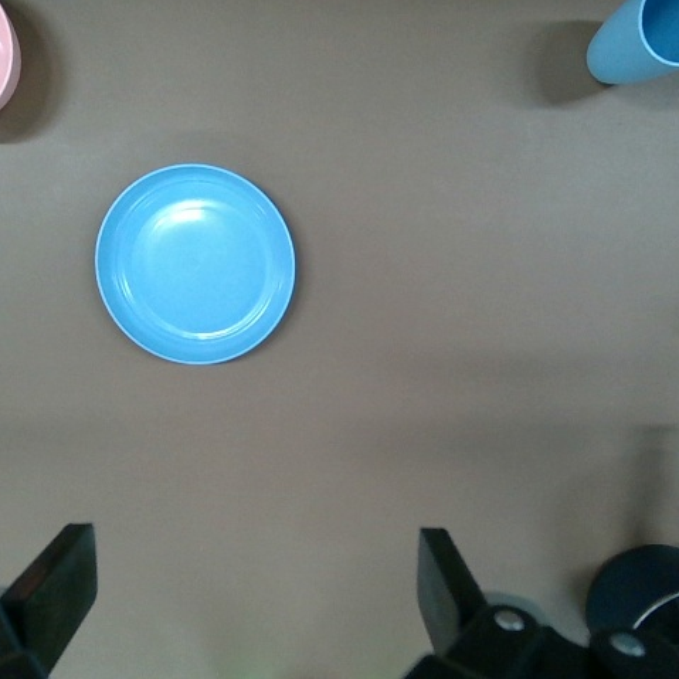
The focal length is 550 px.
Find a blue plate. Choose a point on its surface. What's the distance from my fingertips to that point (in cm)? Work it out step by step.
Where the fingertips would meet: at (262, 540), depth ≈ 16.4 cm
Blue plate: at (196, 253), depth ≈ 56.0 cm
Forward = object depth - fingertip depth = 56.0 - 16.4 = 39.6 cm
Right of the fingertips ≈ -9.3 cm
Down from the fingertips ≈ -15.0 cm
Distance = √(forward² + right² + down²) = √(39.6² + (-9.3)² + (-15.0)²) = 43.4 cm
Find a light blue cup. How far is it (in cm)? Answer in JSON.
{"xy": [640, 33], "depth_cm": 45.1}
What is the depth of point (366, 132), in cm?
54.5
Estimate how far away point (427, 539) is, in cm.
14.0
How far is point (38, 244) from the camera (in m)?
0.564
